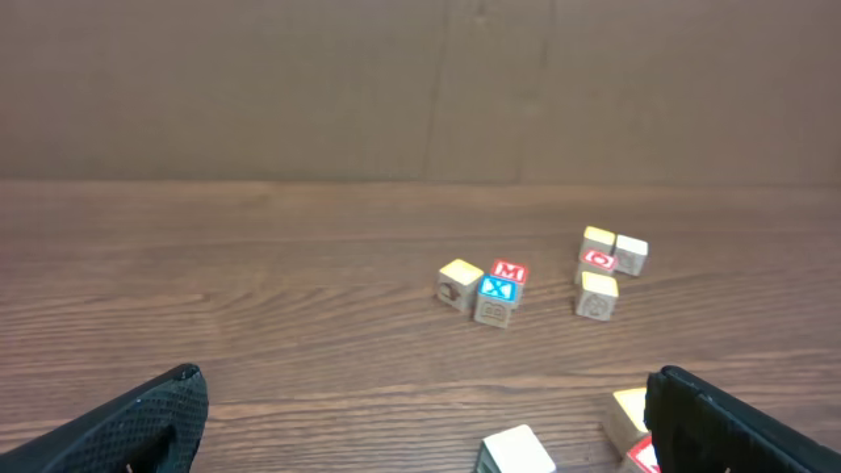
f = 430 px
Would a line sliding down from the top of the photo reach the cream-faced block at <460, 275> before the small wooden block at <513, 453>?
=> Yes
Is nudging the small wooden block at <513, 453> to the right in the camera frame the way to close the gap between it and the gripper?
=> No
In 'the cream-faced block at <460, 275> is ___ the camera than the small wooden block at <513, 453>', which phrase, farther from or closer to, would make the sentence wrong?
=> Closer to
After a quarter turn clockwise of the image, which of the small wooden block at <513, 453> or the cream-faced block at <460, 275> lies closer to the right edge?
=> The cream-faced block
